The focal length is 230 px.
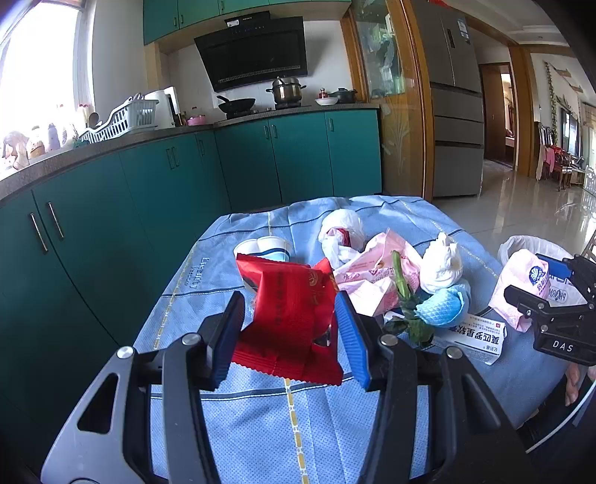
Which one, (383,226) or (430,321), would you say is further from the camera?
(383,226)

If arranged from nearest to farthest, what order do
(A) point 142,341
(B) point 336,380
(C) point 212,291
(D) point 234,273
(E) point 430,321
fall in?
(B) point 336,380 < (E) point 430,321 < (A) point 142,341 < (C) point 212,291 < (D) point 234,273

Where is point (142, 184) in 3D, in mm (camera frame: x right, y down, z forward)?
(-544, -203, 710)

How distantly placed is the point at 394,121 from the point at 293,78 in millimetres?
891

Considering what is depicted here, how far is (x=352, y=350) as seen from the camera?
0.080 meters

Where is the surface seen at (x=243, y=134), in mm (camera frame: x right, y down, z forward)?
(-337, -784, 1559)

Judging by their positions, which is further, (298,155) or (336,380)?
(298,155)

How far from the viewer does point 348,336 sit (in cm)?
8.7

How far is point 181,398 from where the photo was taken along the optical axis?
1.79 inches

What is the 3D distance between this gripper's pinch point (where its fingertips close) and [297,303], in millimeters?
15

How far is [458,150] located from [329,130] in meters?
1.120

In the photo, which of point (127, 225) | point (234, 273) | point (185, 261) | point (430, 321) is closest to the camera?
point (430, 321)

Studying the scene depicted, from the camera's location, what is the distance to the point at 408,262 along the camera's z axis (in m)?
0.248

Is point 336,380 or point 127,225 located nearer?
point 336,380

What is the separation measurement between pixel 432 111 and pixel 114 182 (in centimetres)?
162.8

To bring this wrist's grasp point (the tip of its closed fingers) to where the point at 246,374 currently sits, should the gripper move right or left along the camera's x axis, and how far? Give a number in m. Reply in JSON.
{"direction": "left", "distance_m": 0.040}

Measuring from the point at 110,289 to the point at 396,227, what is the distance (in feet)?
2.414

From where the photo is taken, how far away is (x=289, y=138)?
5.191 feet

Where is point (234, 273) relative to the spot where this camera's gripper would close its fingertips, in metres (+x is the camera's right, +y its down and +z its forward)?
(-0.084, 0.017, 0.215)

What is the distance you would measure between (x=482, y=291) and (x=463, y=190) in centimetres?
196.0

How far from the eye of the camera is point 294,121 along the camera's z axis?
1525 mm

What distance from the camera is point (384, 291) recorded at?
0.205 meters

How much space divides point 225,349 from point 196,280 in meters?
0.288

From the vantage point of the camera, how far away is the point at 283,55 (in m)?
1.509

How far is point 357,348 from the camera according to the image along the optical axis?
74mm

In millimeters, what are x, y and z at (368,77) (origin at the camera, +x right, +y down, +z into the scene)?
(672, -1358, 1489)

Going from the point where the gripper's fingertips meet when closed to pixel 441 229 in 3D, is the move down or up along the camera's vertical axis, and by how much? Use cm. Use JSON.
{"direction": "up", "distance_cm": 5.2}
